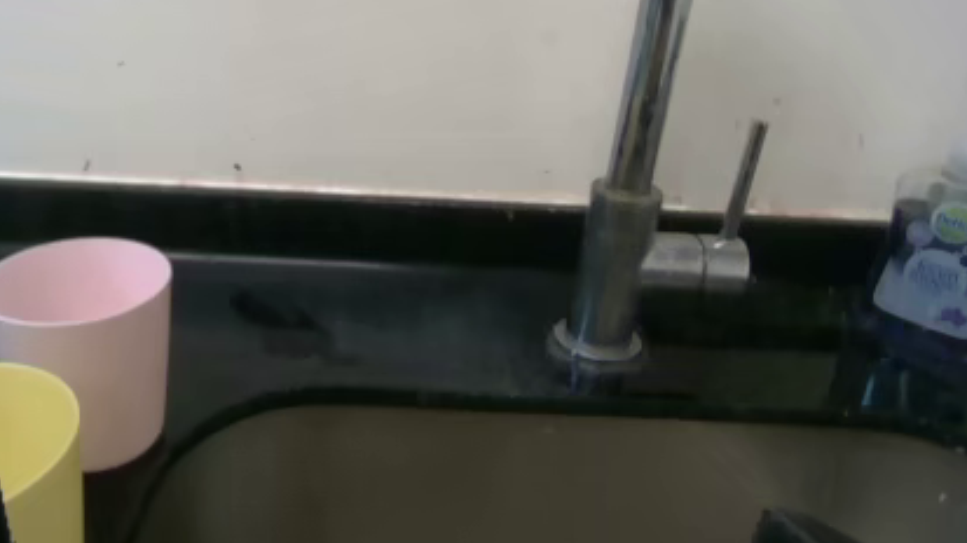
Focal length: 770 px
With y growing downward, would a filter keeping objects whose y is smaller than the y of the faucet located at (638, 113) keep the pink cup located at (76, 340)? No
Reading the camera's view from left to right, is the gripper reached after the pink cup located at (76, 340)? Yes
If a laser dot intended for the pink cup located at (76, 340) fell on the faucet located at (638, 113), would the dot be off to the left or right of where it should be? Right
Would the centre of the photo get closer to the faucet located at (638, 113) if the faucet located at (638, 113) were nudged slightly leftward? Yes
